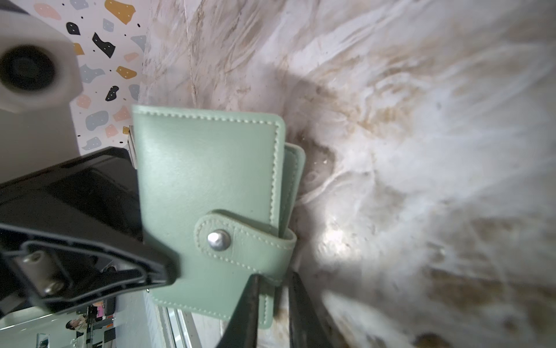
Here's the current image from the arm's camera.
Depth of point <192, 224> from the viewer? Measure in cm. Answer in JSON.
Answer:
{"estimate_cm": 9.2}
Work out how far point <399, 71> is from point <56, 230>. Measure in cm. Answer in JSON.
Answer:
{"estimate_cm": 15.6}
i need the depth for point <53, 256>
Measure in cm. Answer in JSON.
Answer:
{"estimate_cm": 10.1}
